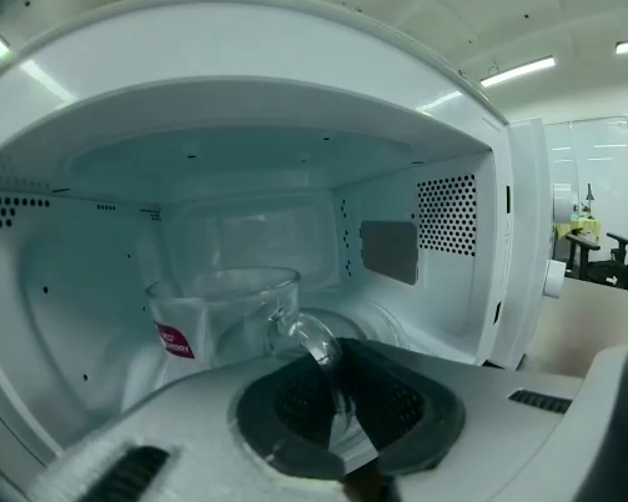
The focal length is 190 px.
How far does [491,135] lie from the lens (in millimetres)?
81

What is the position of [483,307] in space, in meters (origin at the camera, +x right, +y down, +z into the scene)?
(0.136, 0.048, 0.113)

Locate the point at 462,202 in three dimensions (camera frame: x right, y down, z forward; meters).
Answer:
(0.117, -0.039, 0.120)

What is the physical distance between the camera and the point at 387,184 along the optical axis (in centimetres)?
20.3

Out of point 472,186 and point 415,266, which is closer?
point 472,186

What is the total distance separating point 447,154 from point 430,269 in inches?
4.24

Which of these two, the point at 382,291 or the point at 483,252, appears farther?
the point at 382,291

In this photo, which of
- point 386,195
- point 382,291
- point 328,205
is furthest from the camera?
point 328,205

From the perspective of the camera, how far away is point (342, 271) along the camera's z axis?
1.135 feet

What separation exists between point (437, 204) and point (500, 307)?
114mm

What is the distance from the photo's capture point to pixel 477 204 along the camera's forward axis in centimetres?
10.8

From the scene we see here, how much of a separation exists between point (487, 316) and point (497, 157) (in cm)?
12.7

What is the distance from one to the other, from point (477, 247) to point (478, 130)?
0.284 ft

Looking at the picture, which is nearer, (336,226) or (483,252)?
(483,252)

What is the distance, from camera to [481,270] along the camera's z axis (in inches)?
4.43

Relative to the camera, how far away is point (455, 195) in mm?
125

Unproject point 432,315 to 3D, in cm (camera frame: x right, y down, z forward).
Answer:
(12.2, 6.9, 16.7)

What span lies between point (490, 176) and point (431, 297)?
12.5 centimetres

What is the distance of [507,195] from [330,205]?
0.891 feet

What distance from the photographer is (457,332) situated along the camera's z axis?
13.9 cm

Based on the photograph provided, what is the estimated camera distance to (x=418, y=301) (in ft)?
0.60

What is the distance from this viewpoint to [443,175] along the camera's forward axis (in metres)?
0.13

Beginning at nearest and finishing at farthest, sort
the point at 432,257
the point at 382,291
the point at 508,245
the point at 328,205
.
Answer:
the point at 508,245 < the point at 432,257 < the point at 382,291 < the point at 328,205
